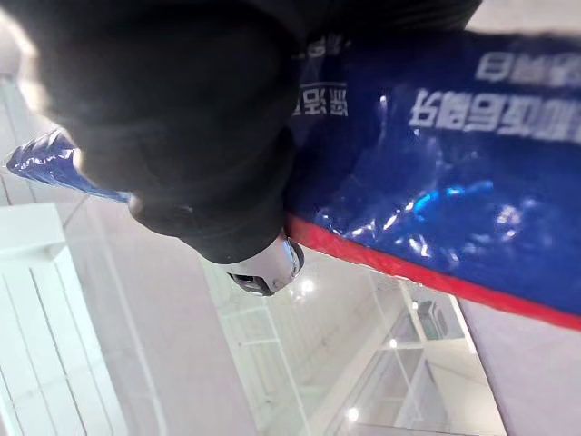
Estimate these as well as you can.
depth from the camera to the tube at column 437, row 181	66 millimeters
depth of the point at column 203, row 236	70 millimeters
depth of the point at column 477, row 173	62 millimeters
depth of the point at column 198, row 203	64 millimeters
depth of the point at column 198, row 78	48 millimeters
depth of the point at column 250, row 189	67 millimeters
